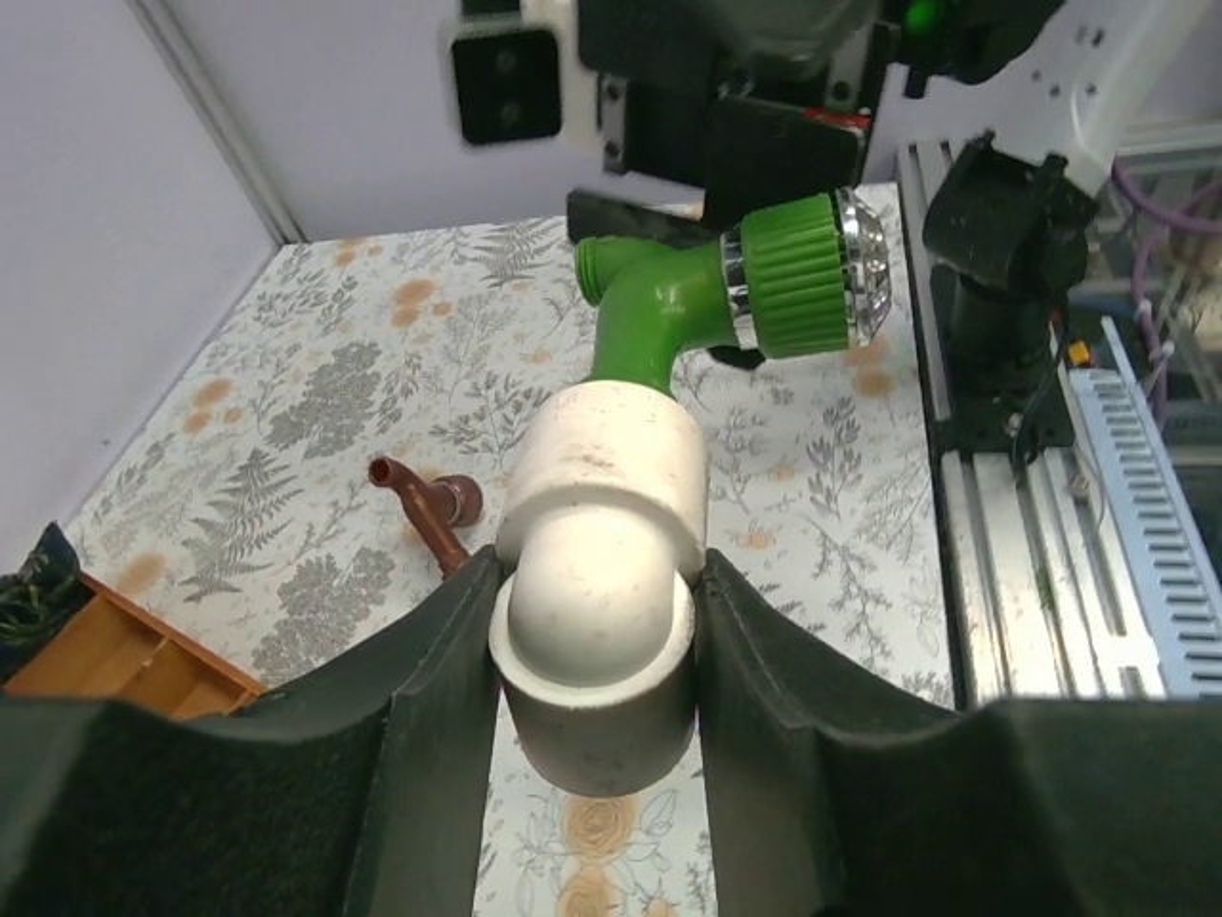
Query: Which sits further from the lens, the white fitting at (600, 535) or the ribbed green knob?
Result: The ribbed green knob
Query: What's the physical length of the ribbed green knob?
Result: Around 3.5 cm
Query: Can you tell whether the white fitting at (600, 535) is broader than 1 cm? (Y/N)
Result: Y
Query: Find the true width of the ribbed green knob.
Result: Around 2.1 cm
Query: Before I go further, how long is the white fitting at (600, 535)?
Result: Around 7.0 cm
